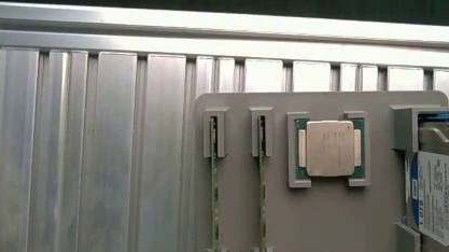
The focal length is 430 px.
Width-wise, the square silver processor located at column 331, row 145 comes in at 4.7 centimeters.
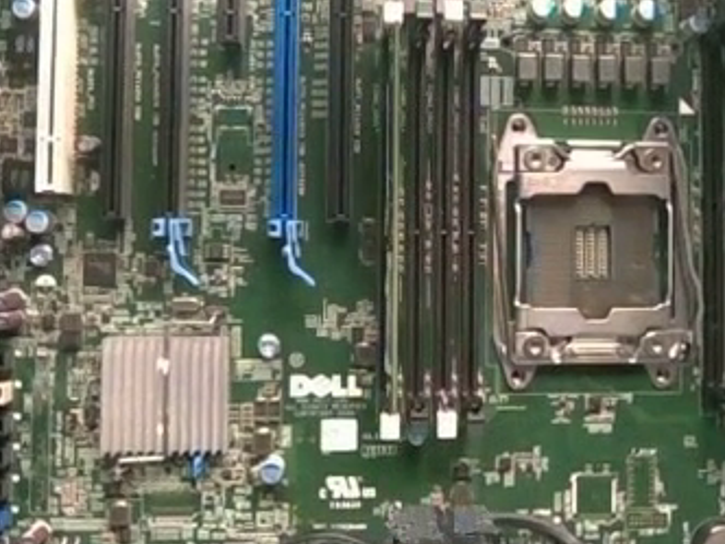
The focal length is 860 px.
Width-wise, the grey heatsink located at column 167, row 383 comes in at 4.5 centimeters.
